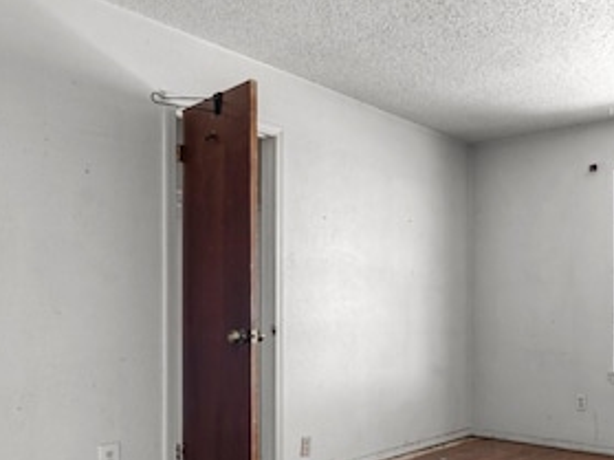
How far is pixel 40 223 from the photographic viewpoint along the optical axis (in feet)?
10.2

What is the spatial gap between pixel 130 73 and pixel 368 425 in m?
2.62

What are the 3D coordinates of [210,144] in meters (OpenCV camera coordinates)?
(-0.43, -0.39, 3.30)

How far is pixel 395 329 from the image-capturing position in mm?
4693

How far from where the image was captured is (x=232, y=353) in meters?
2.99

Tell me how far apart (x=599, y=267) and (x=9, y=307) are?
3.75 m

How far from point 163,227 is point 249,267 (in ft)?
2.33

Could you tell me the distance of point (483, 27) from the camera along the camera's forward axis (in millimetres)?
3282

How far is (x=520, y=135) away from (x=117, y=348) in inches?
140

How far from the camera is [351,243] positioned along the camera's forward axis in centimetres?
445

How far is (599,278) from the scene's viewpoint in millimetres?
4470

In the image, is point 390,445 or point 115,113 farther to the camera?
point 390,445

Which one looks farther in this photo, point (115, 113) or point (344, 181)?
point (344, 181)

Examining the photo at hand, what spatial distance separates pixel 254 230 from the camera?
2.92 m

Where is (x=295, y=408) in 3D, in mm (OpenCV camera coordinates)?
(-55, 1123, 3958)

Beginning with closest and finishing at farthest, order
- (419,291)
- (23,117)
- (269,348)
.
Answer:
1. (23,117)
2. (269,348)
3. (419,291)

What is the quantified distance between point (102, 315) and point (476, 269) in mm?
3235

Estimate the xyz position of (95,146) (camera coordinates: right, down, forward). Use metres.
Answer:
(-0.93, -0.36, 3.30)

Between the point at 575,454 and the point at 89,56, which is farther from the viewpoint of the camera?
the point at 575,454

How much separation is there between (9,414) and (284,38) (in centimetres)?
225

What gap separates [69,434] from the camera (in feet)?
9.98

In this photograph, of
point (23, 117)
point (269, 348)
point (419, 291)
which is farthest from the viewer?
point (419, 291)

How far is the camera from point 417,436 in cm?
471
